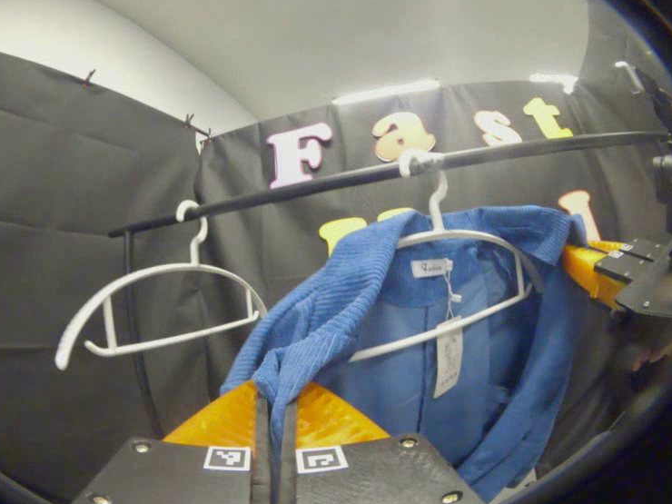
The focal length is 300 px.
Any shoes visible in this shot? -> No, there are no shoes in view.
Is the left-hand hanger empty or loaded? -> The left-hand hanger is empty.
Estimate how far from the lens the spot at pixel (x=430, y=97) is. Measure in cm. No need to be exact. -> approximately 103 cm
camera to the blue corduroy jacket at (x=410, y=325) distance pls
Measure in cm. No need to be exact. -> approximately 23 cm
Camera-wise, the paper tag at (x=448, y=360) or the spot at pixel (x=265, y=21), which is closer? -> the paper tag at (x=448, y=360)
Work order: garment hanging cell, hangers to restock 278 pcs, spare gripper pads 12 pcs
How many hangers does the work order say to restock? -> 278 pcs
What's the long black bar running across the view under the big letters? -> It's a clothes rail with hangers hooked on it.
